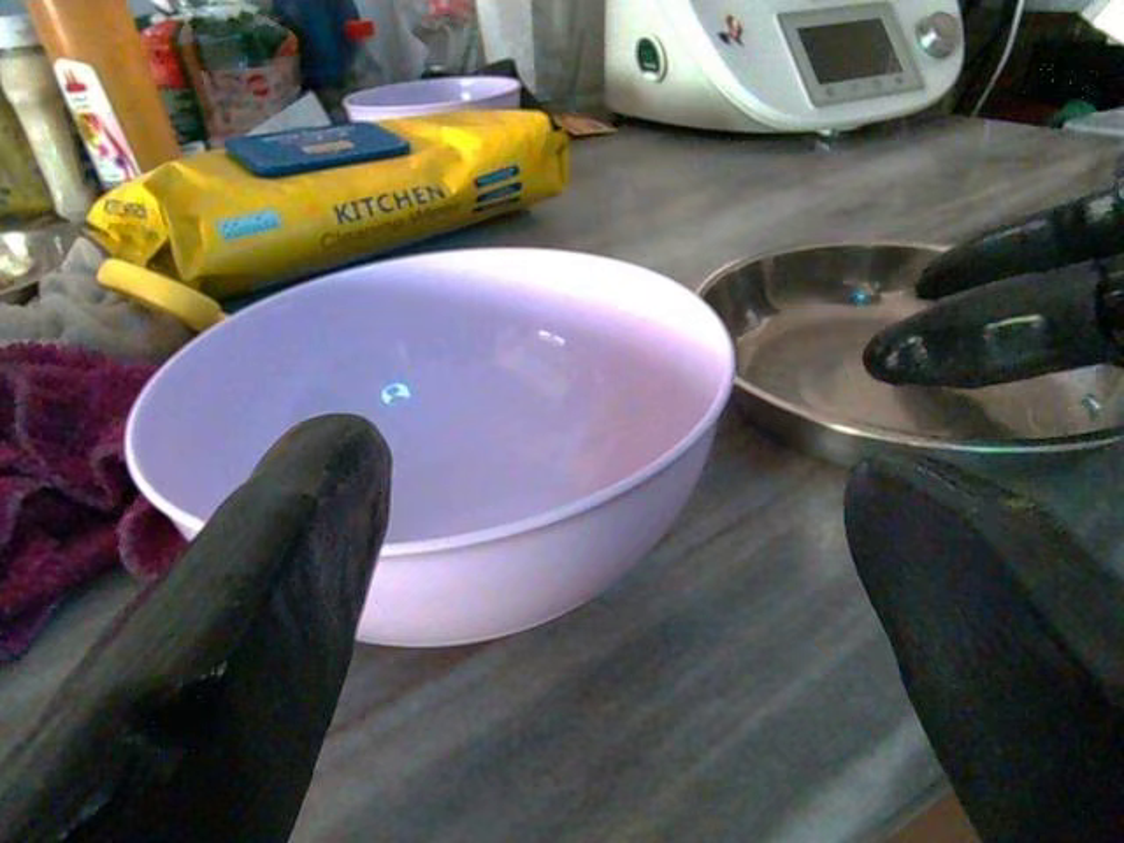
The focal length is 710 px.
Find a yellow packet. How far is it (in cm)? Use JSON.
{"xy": [232, 232], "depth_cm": 33.0}
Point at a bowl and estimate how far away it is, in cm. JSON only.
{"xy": [545, 390], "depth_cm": 22.6}
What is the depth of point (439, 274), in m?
0.238
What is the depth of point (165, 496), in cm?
13.8
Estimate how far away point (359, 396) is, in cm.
22.1
